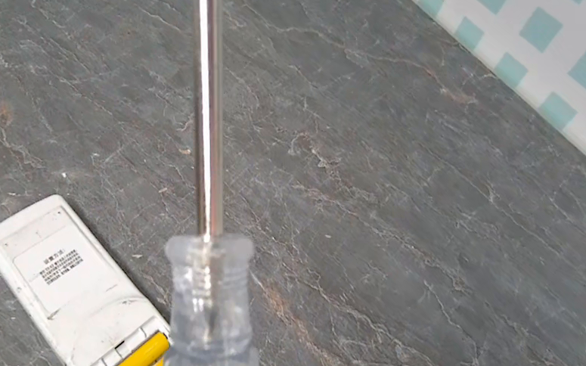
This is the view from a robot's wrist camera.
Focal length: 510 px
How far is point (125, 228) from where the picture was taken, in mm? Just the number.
326
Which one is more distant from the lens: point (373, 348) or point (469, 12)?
point (469, 12)
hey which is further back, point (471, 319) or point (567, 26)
point (567, 26)
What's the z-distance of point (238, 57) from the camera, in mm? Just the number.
461
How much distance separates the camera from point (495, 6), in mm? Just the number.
572
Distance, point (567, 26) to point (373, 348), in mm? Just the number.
367
